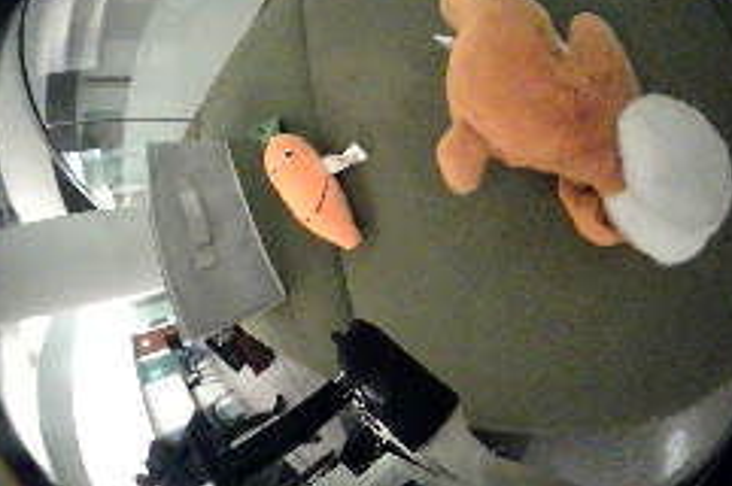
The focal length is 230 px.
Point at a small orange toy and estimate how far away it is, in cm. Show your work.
Pixel: (299, 174)
Edge pixels: (292, 213), (339, 166)
Span in pixels = sqrt((339 - 292)**2 + (213 - 166)**2) = 66 px
Actual span ~ 7.0 cm
Distance = focal length * actual span / span in pixels = 230 * 7.0 / 66 = 24.4 cm
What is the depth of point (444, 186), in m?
0.19
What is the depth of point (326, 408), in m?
0.35
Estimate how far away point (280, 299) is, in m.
0.34
